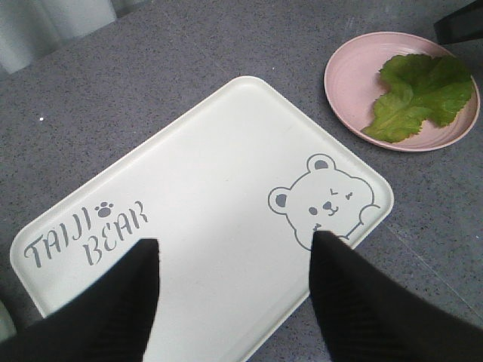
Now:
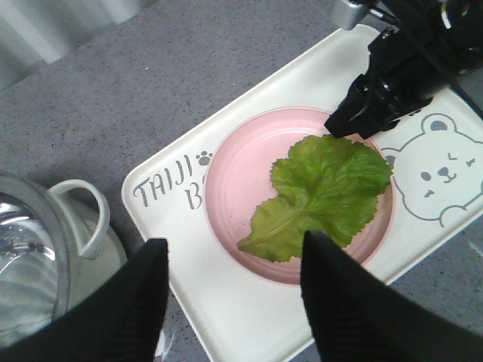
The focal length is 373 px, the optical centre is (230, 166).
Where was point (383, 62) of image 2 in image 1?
moved
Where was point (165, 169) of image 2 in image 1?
[61, 224]
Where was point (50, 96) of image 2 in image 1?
out of view
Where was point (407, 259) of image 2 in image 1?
[302, 291]
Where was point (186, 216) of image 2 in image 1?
[84, 272]
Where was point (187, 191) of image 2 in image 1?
[86, 245]
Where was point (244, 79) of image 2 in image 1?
[143, 127]
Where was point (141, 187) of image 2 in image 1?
[33, 246]
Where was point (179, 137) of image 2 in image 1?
[77, 189]
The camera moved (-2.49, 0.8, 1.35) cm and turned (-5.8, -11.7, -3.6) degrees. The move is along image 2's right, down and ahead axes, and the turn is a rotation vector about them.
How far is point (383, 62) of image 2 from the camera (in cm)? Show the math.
Match in image 1: it moved, so can't triangulate
Depth by eye: about 30.9 cm
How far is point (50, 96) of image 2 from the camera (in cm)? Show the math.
Match in image 1: out of view, so can't triangulate
Depth by eye: about 52.8 cm
